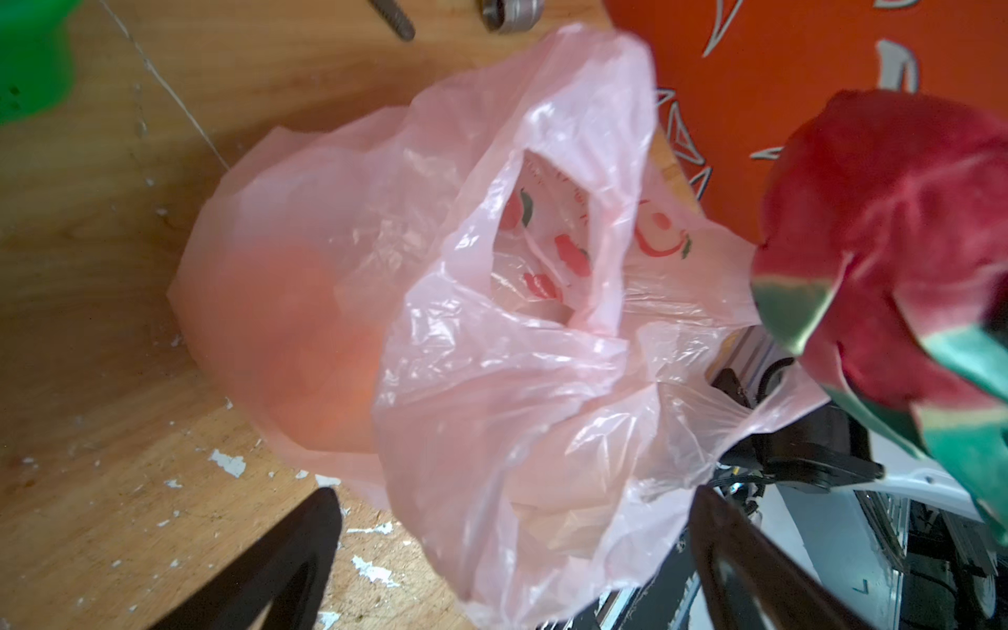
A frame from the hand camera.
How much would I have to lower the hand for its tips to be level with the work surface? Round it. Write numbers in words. nineteen centimetres
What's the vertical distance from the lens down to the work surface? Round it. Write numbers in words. twenty-eight centimetres
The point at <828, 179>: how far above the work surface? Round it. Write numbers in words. twenty-four centimetres
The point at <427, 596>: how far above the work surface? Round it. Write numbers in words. zero centimetres
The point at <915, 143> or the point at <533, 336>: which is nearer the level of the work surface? the point at <533, 336>
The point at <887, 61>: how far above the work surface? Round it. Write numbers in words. twenty-two centimetres
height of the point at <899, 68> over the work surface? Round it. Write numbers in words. twenty-two centimetres
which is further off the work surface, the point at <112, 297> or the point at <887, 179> the point at <887, 179>
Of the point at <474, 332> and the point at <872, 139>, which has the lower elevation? the point at <474, 332>
